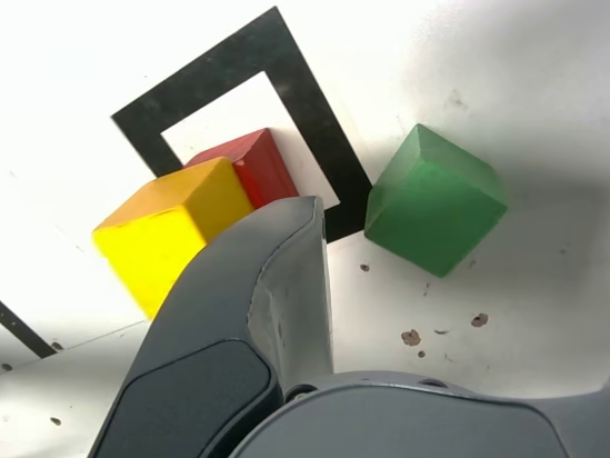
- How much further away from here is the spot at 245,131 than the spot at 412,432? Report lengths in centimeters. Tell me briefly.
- By about 15.0 centimeters.
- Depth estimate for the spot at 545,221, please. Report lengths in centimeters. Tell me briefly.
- 20.0 centimeters.
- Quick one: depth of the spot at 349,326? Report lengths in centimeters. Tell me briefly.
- About 25.5 centimeters from the camera.
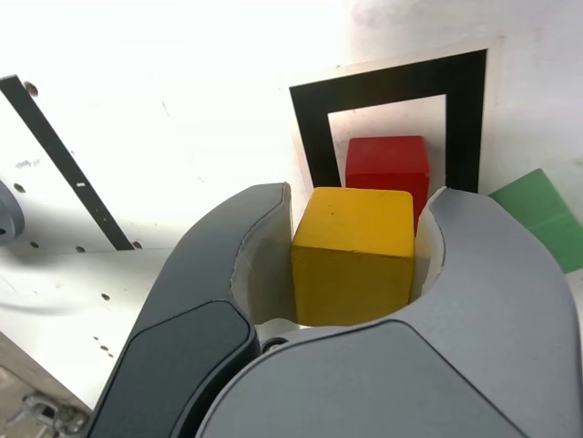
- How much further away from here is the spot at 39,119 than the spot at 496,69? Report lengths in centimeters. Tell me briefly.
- By about 7.3 centimeters.
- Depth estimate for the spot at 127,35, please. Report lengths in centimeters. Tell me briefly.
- 19.4 centimeters.
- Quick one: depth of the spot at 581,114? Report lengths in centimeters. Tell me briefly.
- About 17.5 centimeters from the camera.
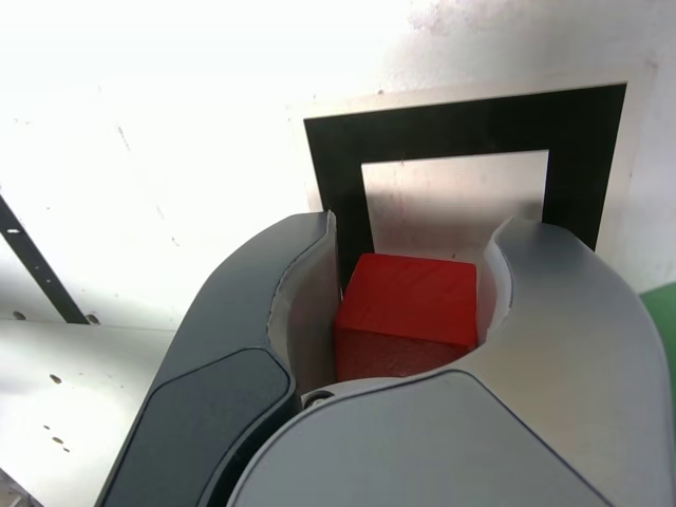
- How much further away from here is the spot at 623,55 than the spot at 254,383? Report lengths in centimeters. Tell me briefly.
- By about 4.1 centimeters.
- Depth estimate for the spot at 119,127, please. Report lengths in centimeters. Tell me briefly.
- 16.6 centimeters.
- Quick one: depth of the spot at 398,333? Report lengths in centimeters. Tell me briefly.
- About 11.4 centimeters from the camera.
